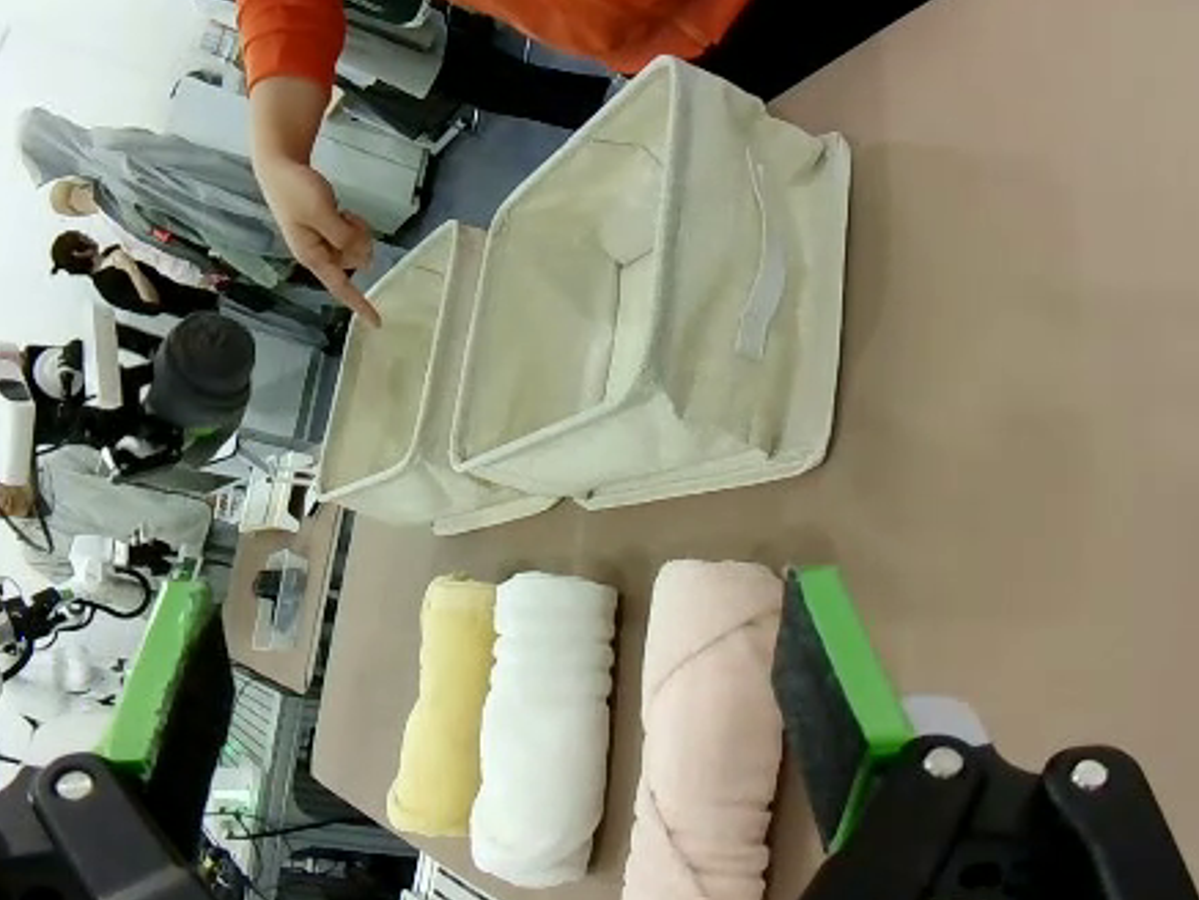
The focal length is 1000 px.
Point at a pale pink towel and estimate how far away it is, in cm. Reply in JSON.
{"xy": [711, 717], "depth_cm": 47.3}
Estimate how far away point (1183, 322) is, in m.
0.35
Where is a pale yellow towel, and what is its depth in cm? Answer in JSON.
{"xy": [437, 783], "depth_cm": 72.4}
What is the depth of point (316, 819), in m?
1.98
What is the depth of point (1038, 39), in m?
0.47
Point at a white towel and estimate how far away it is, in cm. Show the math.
Position in the image: (547, 717)
Edge pixels: (484, 725), (607, 739)
Size in pixels = √((607 − 484)² + (739 − 725)²) = 124 px
True size ≈ 8.1 cm
Depth = focal length × true size / size in pixels = 1000 × 8.1 / 124 = 65.3 cm
